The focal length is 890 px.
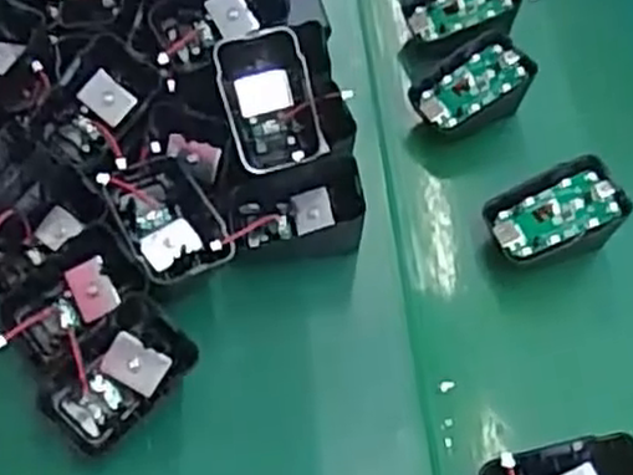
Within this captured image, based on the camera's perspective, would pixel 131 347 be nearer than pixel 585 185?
Yes

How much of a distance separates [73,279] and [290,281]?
107 millimetres

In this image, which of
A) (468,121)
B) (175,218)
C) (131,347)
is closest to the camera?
(131,347)

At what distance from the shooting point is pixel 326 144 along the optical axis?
0.47 metres

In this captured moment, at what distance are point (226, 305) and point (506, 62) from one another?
0.22 metres

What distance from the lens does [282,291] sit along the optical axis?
0.46 metres

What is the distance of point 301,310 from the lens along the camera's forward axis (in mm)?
452

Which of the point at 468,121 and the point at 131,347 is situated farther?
the point at 468,121

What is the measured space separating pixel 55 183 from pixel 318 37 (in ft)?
0.56

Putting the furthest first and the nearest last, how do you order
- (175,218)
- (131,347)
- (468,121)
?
(468,121) > (175,218) > (131,347)

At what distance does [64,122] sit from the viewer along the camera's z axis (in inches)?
18.73

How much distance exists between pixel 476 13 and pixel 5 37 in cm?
28.0

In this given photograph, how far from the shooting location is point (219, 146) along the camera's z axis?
0.45 m

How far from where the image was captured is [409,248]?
1.577 feet

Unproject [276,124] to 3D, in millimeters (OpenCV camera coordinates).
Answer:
(-21, -59, 461)

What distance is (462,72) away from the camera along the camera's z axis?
52.1 centimetres

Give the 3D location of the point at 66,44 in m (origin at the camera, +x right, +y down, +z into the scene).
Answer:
(-0.139, -0.108, 0.494)

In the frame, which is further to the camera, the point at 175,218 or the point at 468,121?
the point at 468,121

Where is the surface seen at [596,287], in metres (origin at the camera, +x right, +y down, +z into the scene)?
(0.150, 0.027, 0.477)

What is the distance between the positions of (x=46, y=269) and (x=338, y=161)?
15.5 centimetres

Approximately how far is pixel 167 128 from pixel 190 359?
12.4 cm

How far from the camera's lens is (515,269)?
1.568 ft

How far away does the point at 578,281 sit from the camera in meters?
0.48
